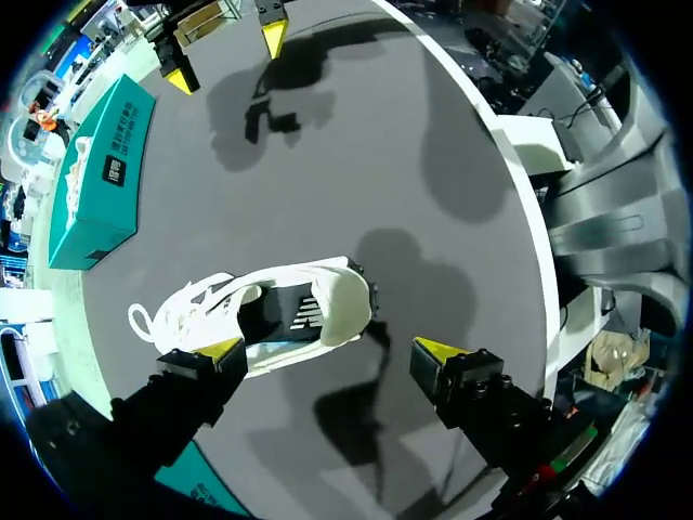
Operator: please estimate depth for the spot at (168, 293)
Reply in plain English.
Robot: About 0.277 metres from the camera.
Operator: please estimate depth for the sneaker at (272, 314)
Reply in plain English.
Robot: About 0.224 metres from the camera.
Operator: please estimate depth for the spot at (418, 255)
Reply in plain English.
Robot: About 0.252 metres from the camera.
